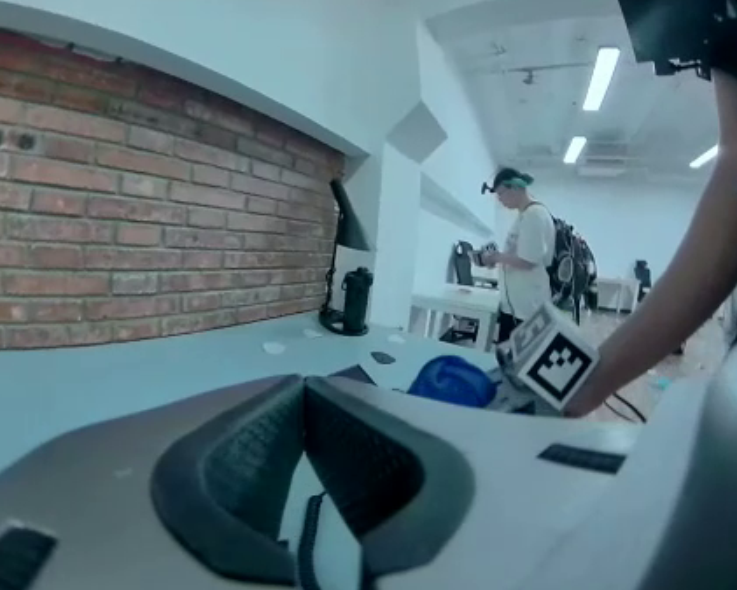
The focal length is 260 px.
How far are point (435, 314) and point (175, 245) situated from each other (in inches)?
92.42

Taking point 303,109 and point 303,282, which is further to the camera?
point 303,282

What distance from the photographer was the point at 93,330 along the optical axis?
40.6cm

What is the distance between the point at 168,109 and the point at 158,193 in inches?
8.78

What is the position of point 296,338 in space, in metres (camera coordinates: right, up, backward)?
(-0.205, -0.132, -0.760)

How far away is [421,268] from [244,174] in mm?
1798

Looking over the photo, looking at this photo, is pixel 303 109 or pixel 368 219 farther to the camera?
pixel 368 219

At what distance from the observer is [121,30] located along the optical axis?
0.194 metres

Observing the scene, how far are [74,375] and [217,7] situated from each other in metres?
0.879

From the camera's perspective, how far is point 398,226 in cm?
116.5

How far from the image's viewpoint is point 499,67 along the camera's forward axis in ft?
7.178

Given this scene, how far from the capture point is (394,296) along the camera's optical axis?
1.241 meters

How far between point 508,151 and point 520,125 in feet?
2.983

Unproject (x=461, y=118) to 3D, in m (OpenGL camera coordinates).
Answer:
(1.022, 1.718, -2.311)

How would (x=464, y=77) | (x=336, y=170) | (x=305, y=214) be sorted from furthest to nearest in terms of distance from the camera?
(x=464, y=77) → (x=336, y=170) → (x=305, y=214)

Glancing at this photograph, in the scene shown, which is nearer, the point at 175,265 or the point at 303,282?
the point at 175,265

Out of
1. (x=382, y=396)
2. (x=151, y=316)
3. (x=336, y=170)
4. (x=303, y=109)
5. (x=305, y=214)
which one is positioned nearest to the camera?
(x=382, y=396)

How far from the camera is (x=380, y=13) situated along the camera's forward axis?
2.804 feet

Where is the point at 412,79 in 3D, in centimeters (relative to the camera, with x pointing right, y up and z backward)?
(22.1, 85.0, -86.7)

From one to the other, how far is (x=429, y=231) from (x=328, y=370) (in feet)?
6.494

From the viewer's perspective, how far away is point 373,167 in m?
1.009

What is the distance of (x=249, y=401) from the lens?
0.085 m

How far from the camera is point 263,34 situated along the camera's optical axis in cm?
45.0
